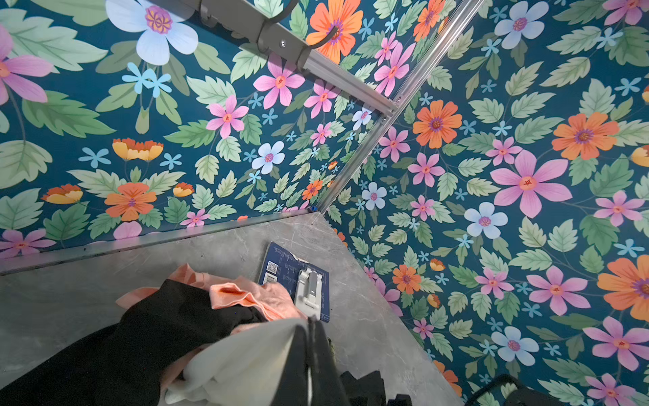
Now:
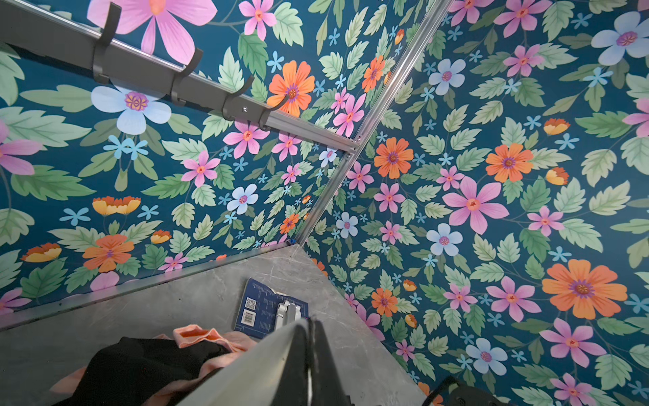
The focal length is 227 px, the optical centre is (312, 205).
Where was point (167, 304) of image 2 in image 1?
[189, 259]
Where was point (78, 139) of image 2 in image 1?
[94, 64]
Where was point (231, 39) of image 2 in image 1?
out of view
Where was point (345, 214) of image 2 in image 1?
[373, 185]
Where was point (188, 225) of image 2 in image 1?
[211, 180]
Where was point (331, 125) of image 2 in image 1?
[371, 79]
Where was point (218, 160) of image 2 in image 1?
[246, 109]
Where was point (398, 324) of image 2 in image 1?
[419, 302]
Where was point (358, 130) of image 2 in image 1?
[399, 89]
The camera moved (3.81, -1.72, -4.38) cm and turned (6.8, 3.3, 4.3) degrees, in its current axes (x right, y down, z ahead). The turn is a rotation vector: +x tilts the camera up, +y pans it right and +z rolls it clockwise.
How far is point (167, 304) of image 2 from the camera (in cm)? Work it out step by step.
In image 1: (189, 259)
Lens distortion: small, but non-square pixels can throw off triangulation
Depth ≈ 46.3 cm
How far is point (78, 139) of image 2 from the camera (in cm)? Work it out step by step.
In image 1: (94, 64)
Lens distortion: small, but non-square pixels can throw off triangulation
Depth ≈ 29.1 cm
